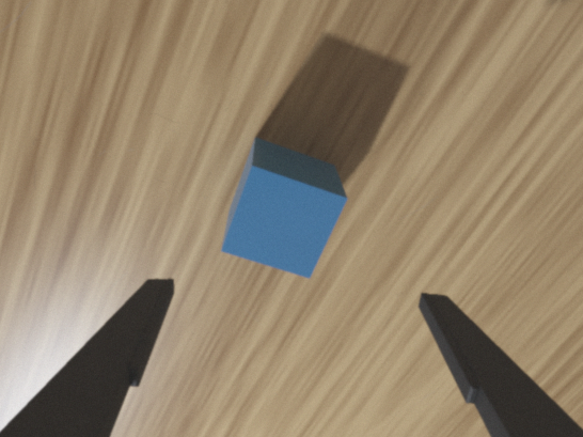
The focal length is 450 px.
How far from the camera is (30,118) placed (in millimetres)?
165

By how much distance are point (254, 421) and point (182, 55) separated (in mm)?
188

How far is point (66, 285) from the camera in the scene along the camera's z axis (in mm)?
198

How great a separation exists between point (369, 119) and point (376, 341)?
110 mm

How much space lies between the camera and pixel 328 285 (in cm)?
20.4

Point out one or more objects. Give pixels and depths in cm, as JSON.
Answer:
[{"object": "block", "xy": [283, 208], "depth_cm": 14.9}]

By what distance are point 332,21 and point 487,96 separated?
65 mm

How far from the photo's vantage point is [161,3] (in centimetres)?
15.0

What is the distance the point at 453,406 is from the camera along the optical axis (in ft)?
0.791

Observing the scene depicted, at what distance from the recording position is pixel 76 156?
172 millimetres

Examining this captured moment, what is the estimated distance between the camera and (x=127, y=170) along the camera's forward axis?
176mm

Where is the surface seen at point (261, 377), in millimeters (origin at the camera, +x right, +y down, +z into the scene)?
(-16, 81, 227)

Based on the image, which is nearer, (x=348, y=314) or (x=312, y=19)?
(x=312, y=19)

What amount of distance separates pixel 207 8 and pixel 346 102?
0.059 metres

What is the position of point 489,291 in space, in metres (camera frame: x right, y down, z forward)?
(0.091, 0.033, 0.209)

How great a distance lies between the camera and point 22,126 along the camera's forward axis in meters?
0.166
